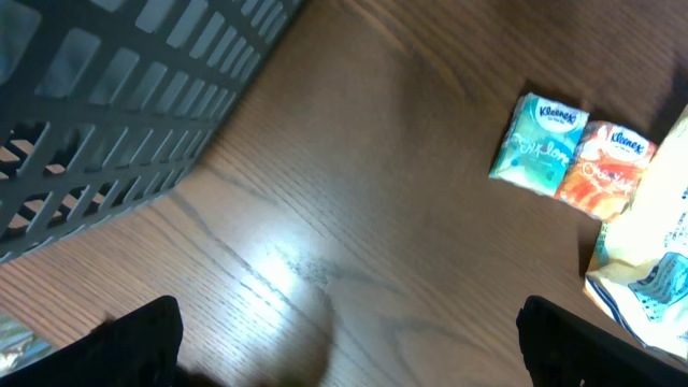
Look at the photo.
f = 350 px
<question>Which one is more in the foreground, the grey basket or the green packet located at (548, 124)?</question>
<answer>The grey basket</answer>
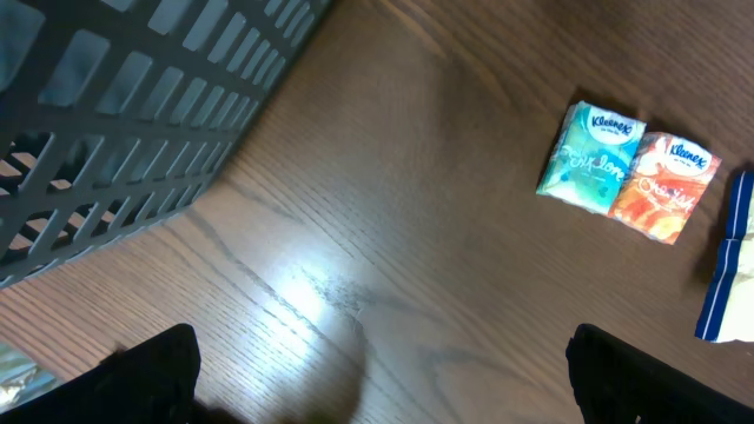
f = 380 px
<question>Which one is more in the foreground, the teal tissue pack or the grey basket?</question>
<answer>The grey basket</answer>
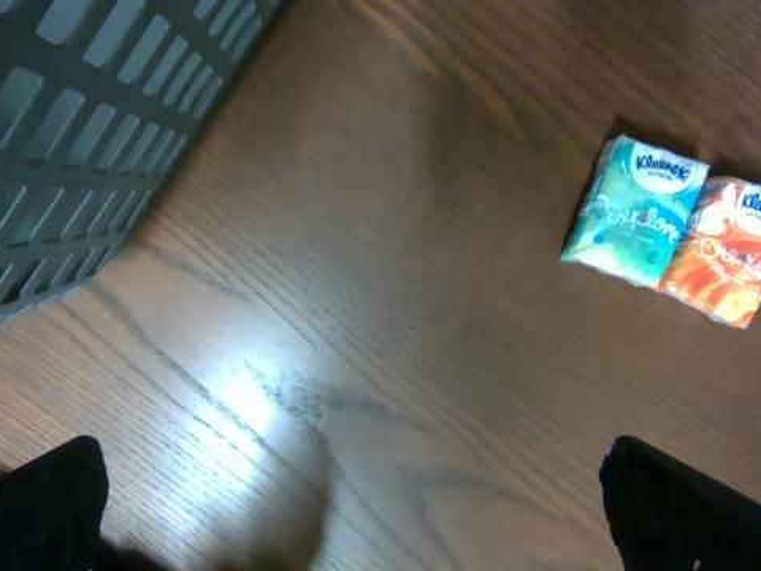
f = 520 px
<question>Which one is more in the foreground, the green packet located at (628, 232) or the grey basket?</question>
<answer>The grey basket</answer>
